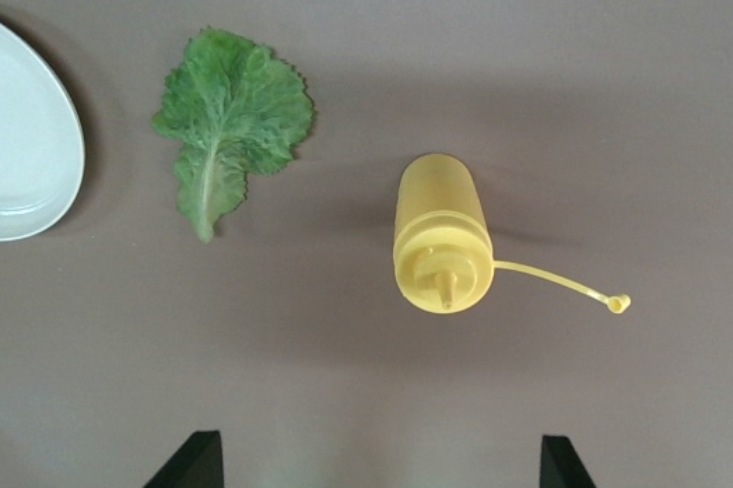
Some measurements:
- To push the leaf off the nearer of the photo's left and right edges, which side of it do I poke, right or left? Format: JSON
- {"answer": "right"}
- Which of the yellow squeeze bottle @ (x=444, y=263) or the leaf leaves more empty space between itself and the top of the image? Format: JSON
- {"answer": "the yellow squeeze bottle"}
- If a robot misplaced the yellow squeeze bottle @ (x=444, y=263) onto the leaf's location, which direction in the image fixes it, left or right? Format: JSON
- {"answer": "right"}
